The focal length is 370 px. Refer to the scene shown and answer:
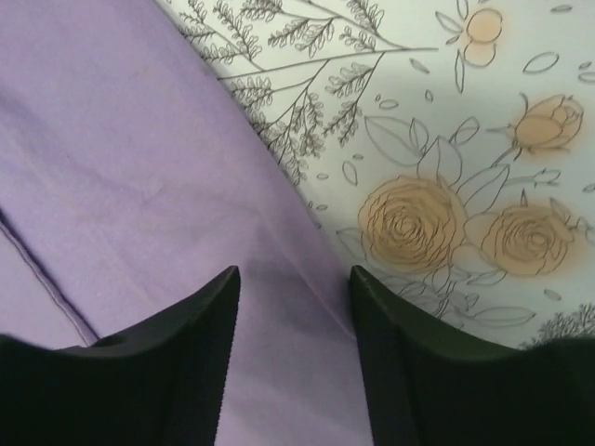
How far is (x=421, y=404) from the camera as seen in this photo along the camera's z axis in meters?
0.065

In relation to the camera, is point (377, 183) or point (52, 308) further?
point (52, 308)

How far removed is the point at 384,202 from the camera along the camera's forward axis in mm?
141

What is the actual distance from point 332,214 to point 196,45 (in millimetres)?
89

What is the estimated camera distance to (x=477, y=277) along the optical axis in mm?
137

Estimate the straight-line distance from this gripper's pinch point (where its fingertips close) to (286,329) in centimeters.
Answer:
3.4

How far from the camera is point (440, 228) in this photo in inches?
5.40

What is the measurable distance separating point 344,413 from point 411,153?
12.2 cm

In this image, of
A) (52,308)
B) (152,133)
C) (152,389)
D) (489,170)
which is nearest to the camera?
(152,389)

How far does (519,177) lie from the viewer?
125mm

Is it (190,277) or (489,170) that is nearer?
(489,170)

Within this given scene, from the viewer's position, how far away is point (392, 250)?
0.145 metres

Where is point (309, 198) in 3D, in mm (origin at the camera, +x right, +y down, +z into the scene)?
(5, -12, 149)

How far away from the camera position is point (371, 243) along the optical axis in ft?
0.482

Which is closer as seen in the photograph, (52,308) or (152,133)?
(152,133)

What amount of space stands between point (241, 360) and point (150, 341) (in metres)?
0.117

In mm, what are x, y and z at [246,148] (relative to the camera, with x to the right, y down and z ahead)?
(-21, -32, 150)

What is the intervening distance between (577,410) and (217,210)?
0.142 metres

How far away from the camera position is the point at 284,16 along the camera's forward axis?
0.449 ft

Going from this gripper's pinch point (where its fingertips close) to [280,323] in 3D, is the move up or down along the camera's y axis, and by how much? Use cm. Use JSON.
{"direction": "down", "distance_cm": 2.5}

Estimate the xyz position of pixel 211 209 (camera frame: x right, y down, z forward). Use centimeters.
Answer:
(-3.8, -0.8, 16.0)

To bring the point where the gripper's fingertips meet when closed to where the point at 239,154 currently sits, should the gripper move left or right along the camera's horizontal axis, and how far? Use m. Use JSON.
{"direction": "left", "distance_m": 0.023}

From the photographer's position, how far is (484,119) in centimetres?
12.4

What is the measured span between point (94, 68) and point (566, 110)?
18.7cm

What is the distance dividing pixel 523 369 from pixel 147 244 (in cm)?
17.3

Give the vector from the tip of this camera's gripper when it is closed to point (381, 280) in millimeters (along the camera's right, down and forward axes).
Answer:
(36, 3, 0)

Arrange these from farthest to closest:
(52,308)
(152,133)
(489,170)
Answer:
(52,308)
(152,133)
(489,170)
